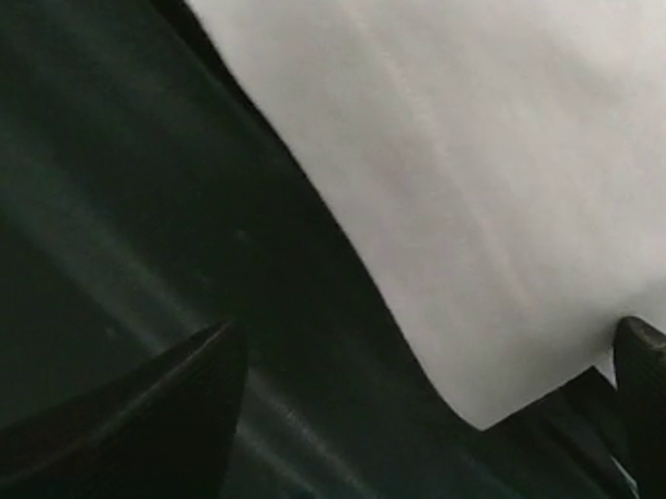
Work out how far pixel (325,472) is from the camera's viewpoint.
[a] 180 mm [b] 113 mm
a

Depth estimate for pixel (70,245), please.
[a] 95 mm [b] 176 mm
b

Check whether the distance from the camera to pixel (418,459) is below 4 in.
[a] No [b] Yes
a

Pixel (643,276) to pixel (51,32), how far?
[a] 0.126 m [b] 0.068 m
a

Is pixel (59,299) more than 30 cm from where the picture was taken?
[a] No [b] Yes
a

